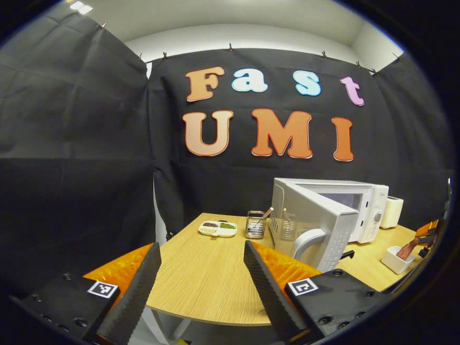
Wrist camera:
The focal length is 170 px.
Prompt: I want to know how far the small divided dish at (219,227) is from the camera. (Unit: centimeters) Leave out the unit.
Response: 69.7

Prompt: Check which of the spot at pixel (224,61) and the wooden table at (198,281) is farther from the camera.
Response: spot at pixel (224,61)

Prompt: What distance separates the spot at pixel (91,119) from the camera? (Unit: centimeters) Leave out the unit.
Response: 53.7

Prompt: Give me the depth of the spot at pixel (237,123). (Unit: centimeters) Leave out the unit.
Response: 99.6

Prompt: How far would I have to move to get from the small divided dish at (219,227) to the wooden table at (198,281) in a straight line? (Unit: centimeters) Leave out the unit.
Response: 37.6

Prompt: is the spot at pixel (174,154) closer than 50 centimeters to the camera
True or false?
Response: False

